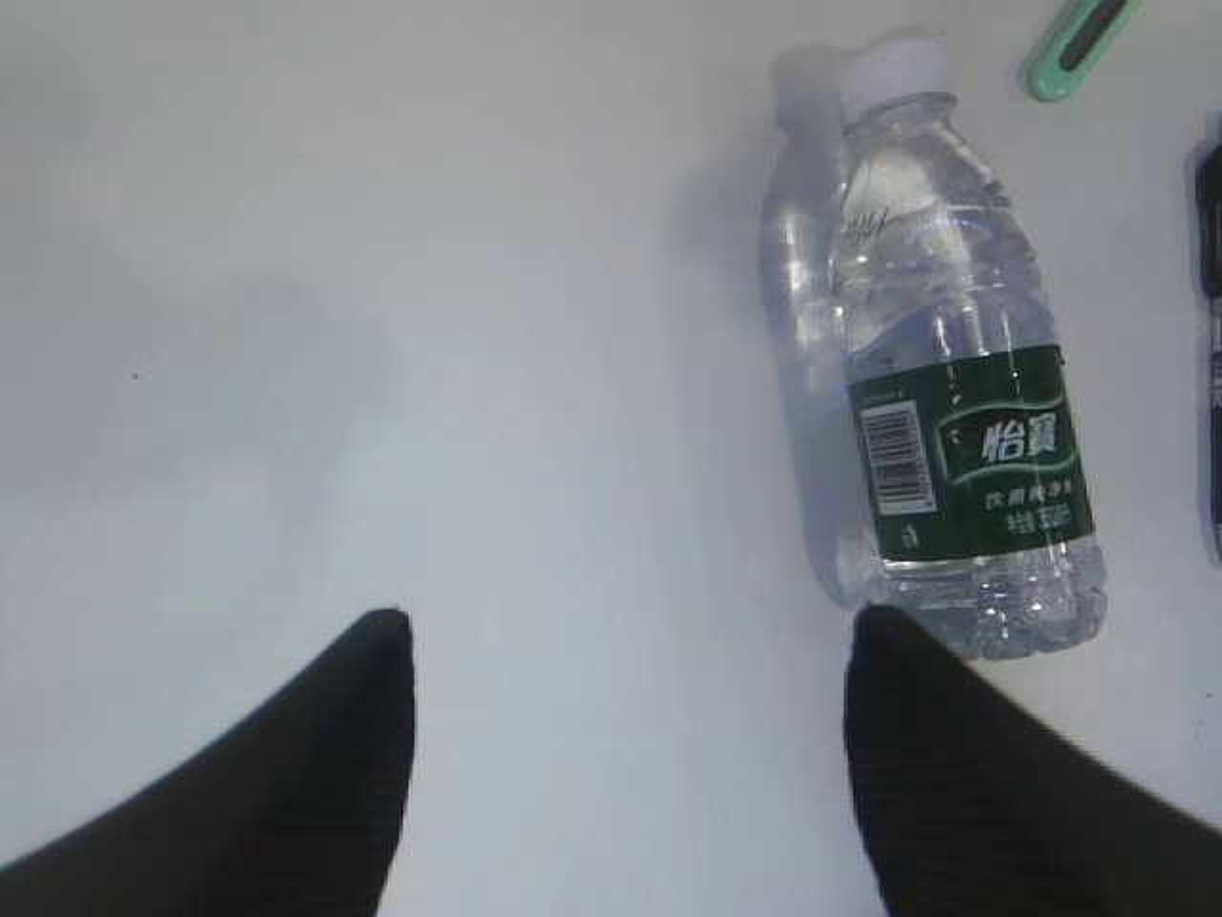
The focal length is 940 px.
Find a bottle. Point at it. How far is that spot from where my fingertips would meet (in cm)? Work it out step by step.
Where the fingertips would meet: pixel (630, 674), depth ~ 12.0 cm
Bottle: pixel (951, 354), depth ~ 25.8 cm
Forward = object depth - fingertip depth = 25.8 - 12.0 = 13.8 cm
Right of the fingertips ~ 9.1 cm
Down from the fingertips ~ -5.2 cm
Distance = sqrt(forward**2 + right**2 + down**2) = sqrt(13.8**2 + 9.1**2 + (-5.2)**2) = 17.3 cm
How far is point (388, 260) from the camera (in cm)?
31.5
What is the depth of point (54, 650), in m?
0.312
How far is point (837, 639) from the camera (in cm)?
31.0
